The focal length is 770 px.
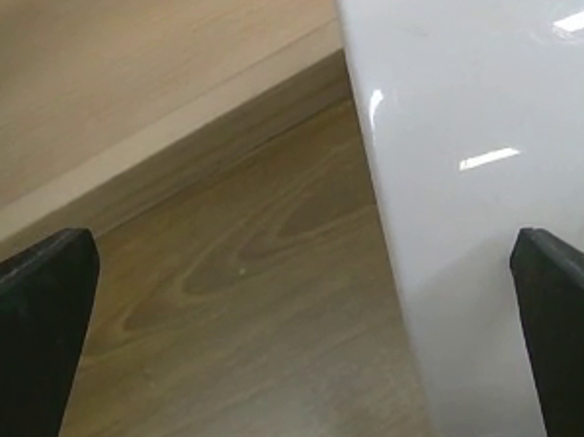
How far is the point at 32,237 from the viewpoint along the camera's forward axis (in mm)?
385

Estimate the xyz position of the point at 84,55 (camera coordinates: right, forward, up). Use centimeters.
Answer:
(-12.2, 45.2, 9.7)

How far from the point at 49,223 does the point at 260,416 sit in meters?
0.140

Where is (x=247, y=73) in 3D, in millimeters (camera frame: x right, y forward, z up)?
(-22, 376, 72)

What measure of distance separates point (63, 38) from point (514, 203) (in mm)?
371

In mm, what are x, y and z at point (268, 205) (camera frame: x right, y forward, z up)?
(-12, 412, 7)

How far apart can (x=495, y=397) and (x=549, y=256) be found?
54 mm

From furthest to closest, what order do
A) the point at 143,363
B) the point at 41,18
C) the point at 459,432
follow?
the point at 41,18
the point at 143,363
the point at 459,432

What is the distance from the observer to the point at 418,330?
164 mm

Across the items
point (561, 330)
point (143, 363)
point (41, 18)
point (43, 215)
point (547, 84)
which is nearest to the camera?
point (561, 330)

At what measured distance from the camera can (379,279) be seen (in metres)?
0.391

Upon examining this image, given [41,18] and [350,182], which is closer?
[350,182]

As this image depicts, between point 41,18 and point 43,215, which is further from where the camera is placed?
point 41,18

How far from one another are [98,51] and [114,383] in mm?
190

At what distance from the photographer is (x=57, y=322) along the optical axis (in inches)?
5.34

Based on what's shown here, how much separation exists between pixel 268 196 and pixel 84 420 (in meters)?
0.146

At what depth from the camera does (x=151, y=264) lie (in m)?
0.414

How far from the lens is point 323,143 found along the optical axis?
1.364ft

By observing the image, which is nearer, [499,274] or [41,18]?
[499,274]

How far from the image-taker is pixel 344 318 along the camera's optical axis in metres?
0.388

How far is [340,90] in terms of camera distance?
0.411 meters

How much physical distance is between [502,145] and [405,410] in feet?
0.808

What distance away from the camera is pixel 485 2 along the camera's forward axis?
150mm
